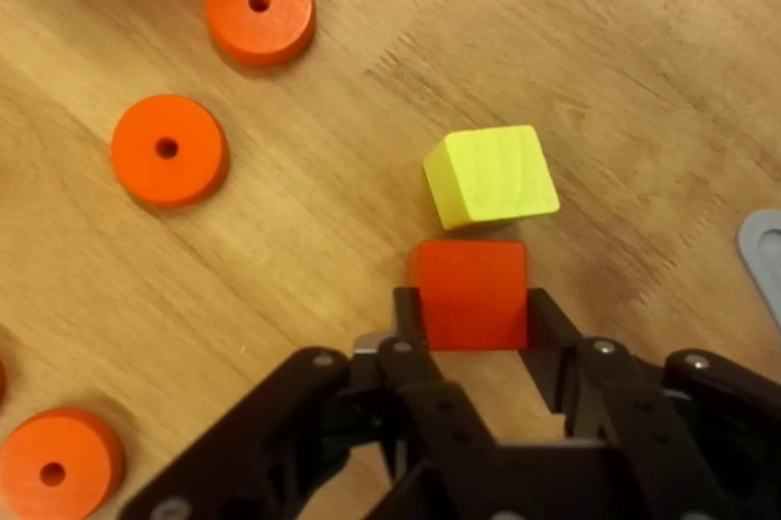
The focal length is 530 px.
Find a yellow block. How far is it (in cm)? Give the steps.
Pixel: (490, 184)
Edge pixels: (482, 129), (497, 220)
Apparent span = √((497 − 482)² + (220 − 129)²) = 92 px
Physical span ≈ 2.8 cm
Depth = focal length × physical span / apparent span = 530 × 2.8 / 92 = 16.1 cm
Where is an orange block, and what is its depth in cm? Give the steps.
Pixel: (465, 273)
Edge pixels: (467, 241), (467, 350)
Apparent span = 350 − 241 = 109 px
Physical span ≈ 3.3 cm
Depth = focal length × physical span / apparent span = 530 × 3.3 / 109 = 16.0 cm
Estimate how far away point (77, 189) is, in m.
0.181
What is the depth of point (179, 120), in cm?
17.6
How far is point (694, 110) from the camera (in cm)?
20.6
